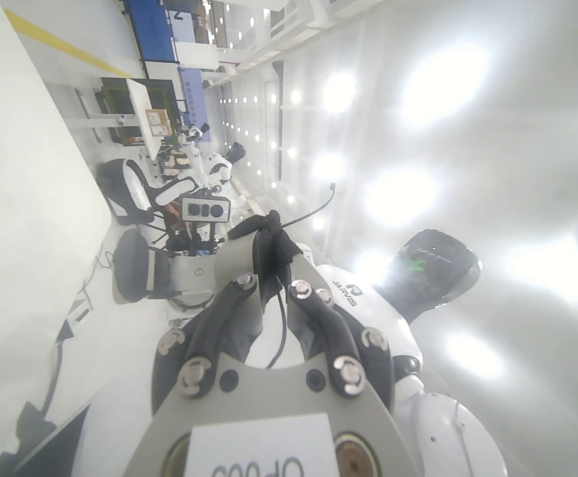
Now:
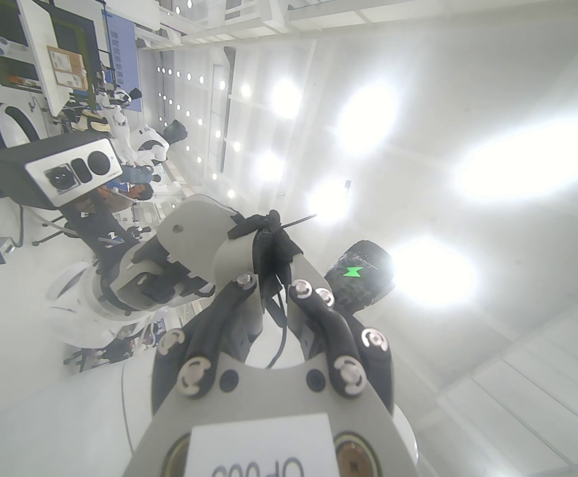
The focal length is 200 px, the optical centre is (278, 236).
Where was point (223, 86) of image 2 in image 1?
[274, 99]
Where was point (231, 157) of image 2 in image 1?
[288, 164]
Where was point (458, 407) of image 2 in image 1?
out of view
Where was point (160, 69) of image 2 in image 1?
[222, 101]
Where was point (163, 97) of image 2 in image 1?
[226, 124]
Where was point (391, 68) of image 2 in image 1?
[466, 17]
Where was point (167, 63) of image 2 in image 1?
[227, 93]
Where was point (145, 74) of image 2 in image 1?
[211, 108]
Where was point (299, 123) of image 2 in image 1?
[353, 114]
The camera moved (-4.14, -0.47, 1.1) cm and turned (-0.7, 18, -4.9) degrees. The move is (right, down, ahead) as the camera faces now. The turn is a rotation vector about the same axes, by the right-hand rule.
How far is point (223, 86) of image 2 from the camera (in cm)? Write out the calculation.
Same point in image 1: (274, 99)
Lens distortion: small
Corrected for the turn = (274, 99) rotated by (0.7, -18, 4.9) degrees = (221, 86)
Parallax in x = 221 − 223 = -2 px, too small to triangulate
Depth ≈ 522.4 cm
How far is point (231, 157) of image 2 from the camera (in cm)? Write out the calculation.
Same point in image 1: (288, 164)
Lens distortion: small
Corrected for the turn = (288, 164) rotated by (0.7, -18, 4.9) degrees = (230, 157)
Parallax in x = 230 − 231 = -1 px, too small to triangulate
Depth ≈ 553.7 cm
